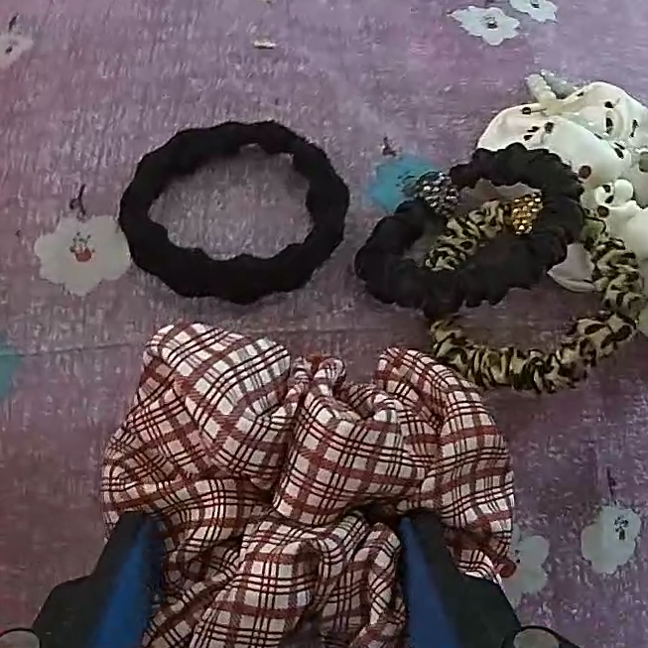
Seen from the camera, which is farther off, the black scrunchie @ column 192, row 273 or the red plaid scrunchie @ column 258, row 456?
=> the black scrunchie
How wide is the black scrunchie @ column 192, row 273 from the gripper's point of view, in inches? A rough figure will do. Spell it out.
=> two inches
Tell me how far it is between the red plaid scrunchie @ column 258, row 456 and the black scrunchie @ column 192, row 273. (Unit: inches) A rough figure will do. Spell it out.
=> two inches
